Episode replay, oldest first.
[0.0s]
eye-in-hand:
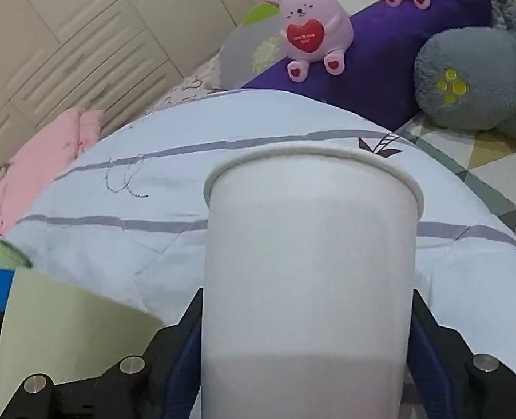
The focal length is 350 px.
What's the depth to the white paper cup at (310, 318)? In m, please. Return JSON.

{"estimate_m": 0.075}

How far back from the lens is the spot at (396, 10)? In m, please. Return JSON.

{"estimate_m": 0.495}

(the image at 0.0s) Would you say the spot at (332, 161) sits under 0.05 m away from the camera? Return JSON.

{"estimate": false}

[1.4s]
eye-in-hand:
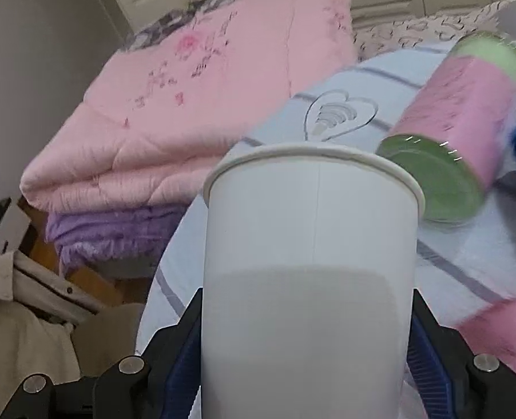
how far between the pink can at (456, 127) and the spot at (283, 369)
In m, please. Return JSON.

{"estimate_m": 0.138}

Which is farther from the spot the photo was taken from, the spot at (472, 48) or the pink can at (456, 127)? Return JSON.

{"estimate": "spot at (472, 48)"}

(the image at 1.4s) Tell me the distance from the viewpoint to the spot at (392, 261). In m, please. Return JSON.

{"estimate_m": 0.085}

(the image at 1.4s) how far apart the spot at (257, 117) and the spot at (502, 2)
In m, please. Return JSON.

{"estimate_m": 1.174}

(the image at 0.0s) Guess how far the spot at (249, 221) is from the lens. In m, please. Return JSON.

{"estimate_m": 0.088}

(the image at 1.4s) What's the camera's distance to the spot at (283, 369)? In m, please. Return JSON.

{"estimate_m": 0.075}

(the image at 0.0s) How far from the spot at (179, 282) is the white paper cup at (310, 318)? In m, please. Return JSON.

{"estimate_m": 0.118}

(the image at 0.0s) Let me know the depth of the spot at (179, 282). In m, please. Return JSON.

{"estimate_m": 0.180}

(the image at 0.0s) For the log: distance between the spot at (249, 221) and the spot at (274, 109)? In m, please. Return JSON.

{"estimate_m": 0.158}

